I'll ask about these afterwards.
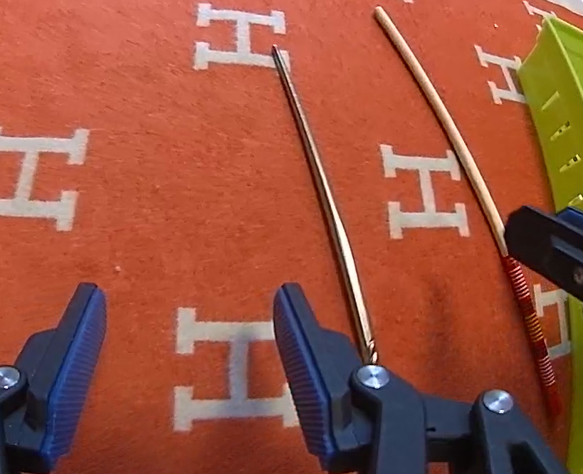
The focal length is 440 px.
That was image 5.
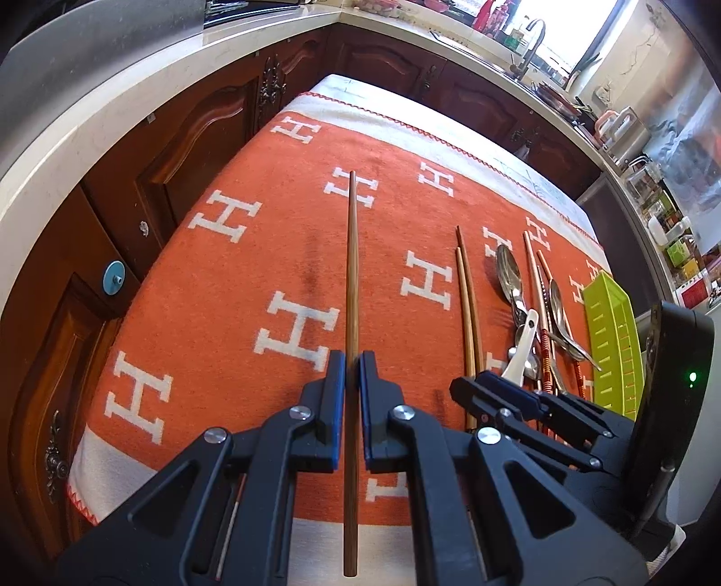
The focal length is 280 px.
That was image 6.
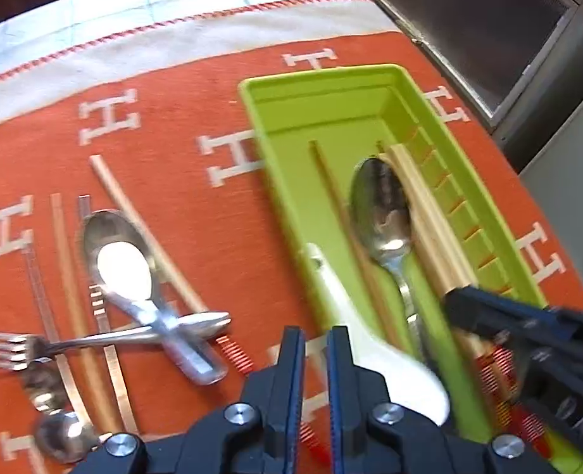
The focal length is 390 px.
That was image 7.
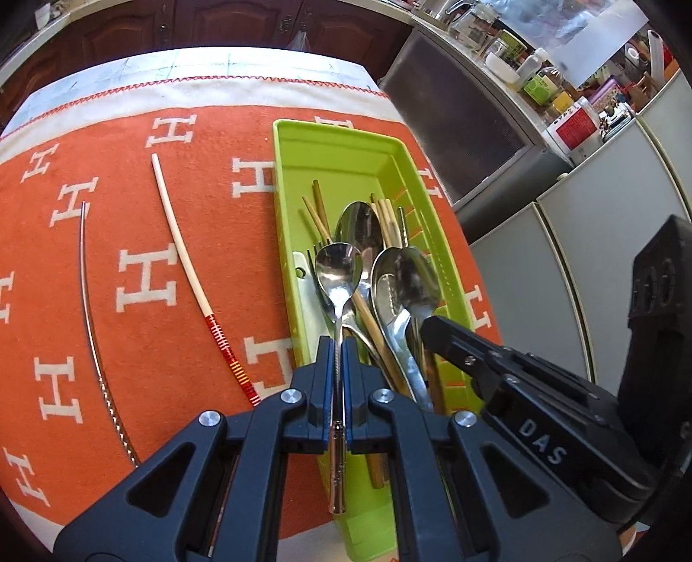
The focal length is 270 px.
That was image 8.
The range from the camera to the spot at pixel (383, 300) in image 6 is 20 centimetres.
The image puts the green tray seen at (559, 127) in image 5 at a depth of 22 centimetres.
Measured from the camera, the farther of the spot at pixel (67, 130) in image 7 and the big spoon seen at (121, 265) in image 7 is the spot at pixel (67, 130) in image 7.
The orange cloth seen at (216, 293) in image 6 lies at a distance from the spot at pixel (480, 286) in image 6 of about 22 centimetres.
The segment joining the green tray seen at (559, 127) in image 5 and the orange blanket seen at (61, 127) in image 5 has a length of 26 centimetres.
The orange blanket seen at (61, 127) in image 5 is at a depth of 16 centimetres.
